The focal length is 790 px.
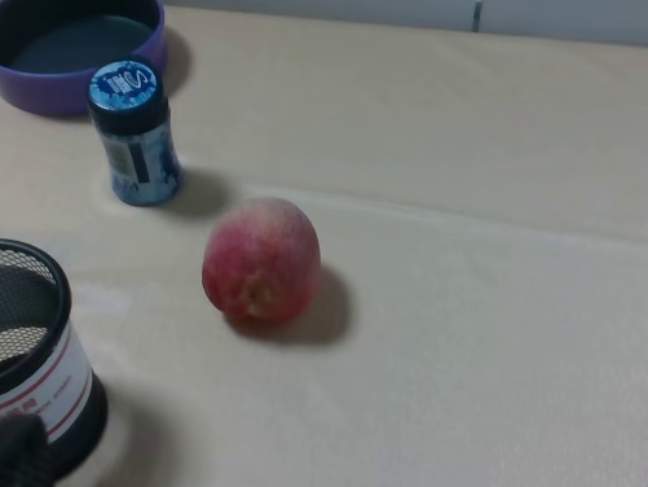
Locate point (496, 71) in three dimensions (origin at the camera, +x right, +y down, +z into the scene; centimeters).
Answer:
(13.9, -13.9, 64.3)

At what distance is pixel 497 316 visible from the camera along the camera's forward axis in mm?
477

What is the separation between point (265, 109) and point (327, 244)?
148 millimetres

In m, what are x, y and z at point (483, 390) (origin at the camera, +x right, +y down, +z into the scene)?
(0.089, 0.083, 0.442)

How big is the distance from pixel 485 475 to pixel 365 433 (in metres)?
0.066

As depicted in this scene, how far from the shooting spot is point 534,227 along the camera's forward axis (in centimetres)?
52.7

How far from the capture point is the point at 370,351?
18.10 inches

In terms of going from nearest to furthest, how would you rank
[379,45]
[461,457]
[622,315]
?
[461,457] < [622,315] < [379,45]

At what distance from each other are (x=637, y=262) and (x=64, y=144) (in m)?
0.406

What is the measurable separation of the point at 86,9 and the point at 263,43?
0.154 metres

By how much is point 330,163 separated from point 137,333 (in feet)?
0.623

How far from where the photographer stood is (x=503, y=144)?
0.585m

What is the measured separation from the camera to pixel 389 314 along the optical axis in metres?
0.478

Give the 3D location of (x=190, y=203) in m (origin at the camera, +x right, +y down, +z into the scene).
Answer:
(-0.091, -0.027, 0.542)

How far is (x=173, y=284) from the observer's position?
0.494 m

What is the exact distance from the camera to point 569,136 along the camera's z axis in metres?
0.590

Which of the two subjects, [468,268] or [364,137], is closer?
[468,268]

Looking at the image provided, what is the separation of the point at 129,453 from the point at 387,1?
0.453m

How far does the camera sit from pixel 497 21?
68.8cm

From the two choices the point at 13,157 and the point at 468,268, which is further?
the point at 13,157

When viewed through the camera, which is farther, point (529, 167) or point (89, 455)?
point (529, 167)

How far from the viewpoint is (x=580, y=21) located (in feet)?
2.212

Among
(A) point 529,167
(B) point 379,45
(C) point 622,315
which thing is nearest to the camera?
(C) point 622,315
